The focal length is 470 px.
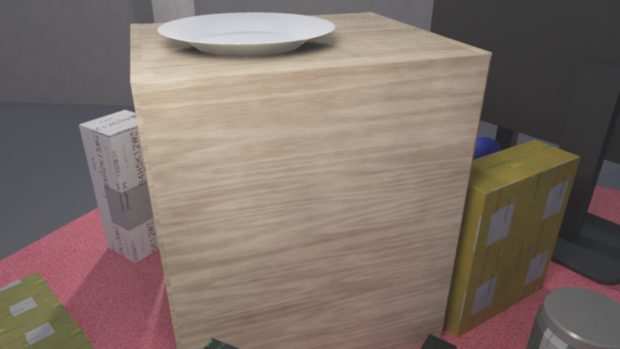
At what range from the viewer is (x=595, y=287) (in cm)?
64.9

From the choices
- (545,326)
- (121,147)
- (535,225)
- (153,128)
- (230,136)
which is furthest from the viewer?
(121,147)

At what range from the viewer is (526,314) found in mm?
602

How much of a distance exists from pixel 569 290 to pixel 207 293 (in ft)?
1.184

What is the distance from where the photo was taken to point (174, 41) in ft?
1.477

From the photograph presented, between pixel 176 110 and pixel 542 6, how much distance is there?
1.928ft

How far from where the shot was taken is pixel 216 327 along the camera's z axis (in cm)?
44.2

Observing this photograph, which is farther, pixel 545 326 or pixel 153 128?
pixel 545 326

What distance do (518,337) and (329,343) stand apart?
242 millimetres

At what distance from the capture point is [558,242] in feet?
2.386

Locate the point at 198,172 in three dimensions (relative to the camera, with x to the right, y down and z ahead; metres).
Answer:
(-0.087, -0.002, 0.368)

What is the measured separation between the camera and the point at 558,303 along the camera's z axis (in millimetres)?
463

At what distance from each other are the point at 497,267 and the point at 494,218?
0.266 feet

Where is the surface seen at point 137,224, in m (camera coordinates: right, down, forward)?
(-0.248, 0.071, 0.675)

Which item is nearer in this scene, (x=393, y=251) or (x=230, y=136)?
(x=230, y=136)

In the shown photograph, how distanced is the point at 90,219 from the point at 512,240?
2.154 feet

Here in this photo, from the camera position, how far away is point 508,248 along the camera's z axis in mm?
547

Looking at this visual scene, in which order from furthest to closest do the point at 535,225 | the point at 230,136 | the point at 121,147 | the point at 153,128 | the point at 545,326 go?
the point at 121,147 → the point at 535,225 → the point at 545,326 → the point at 230,136 → the point at 153,128

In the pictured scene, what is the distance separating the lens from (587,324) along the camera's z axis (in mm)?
439

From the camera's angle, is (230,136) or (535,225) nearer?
(230,136)

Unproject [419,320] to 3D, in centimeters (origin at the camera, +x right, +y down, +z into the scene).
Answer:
(12.5, 16.6, 53.5)

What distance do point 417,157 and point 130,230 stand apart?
43.6 cm

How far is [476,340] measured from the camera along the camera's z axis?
1.851ft
